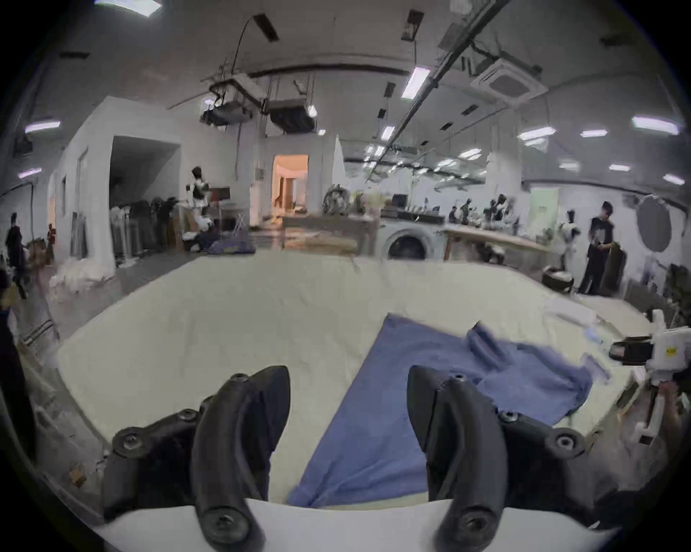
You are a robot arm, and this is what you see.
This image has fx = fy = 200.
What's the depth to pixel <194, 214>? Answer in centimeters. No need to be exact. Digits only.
295
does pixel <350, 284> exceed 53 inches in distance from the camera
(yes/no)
no
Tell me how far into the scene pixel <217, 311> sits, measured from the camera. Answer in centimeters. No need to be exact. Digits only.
49
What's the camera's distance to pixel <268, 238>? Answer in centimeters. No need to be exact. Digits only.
468
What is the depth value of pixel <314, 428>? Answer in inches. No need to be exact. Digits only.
10
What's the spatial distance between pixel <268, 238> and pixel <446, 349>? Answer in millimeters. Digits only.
4868
